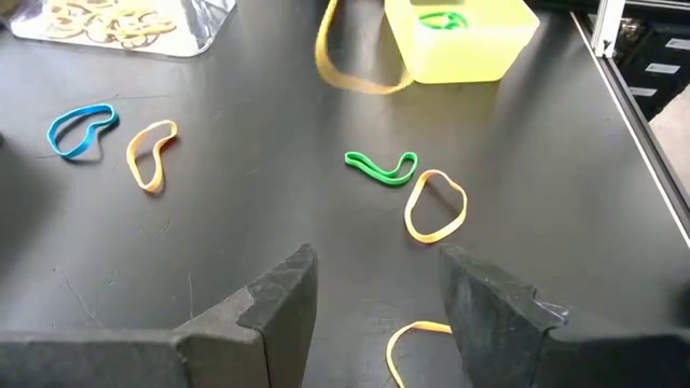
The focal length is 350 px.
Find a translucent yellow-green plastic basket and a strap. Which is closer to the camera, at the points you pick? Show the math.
Translucent yellow-green plastic basket: pixel (468, 53), depth ≈ 35.0 cm
Strap: pixel (427, 238), depth ≈ 26.5 cm
Compare the depths: 26.5 < 35.0
Closer: strap
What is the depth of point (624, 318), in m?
0.243
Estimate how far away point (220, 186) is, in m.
0.289
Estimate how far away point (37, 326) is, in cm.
22.0
